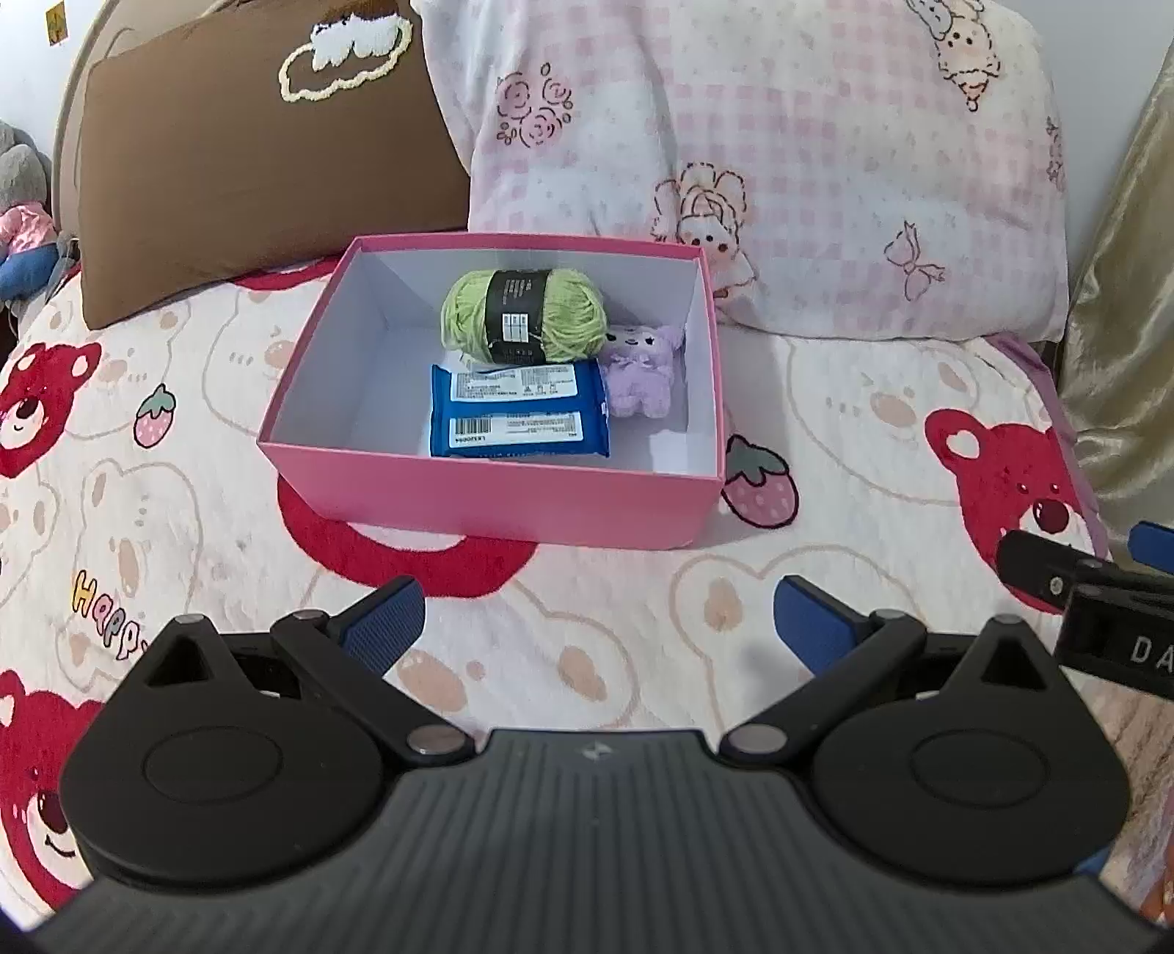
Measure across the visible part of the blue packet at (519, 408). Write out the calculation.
True size ≈ 12.2 cm
Edge pixels: (432, 409), (605, 408)
Apparent size = sqrt((605 - 432)^2 + (409 - 408)^2) = 173 px
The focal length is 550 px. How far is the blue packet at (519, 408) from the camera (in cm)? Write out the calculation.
Distance from the camera = focal length * true size / apparent size = 550 * 12.2 / 173 = 38.8 cm
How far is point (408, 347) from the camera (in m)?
0.47
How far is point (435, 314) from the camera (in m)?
0.47
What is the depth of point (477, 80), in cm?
38.9
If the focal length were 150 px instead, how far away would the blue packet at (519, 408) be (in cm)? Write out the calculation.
Distance from the camera = focal length * true size / apparent size = 150 * 12.2 / 173 = 10.6 cm
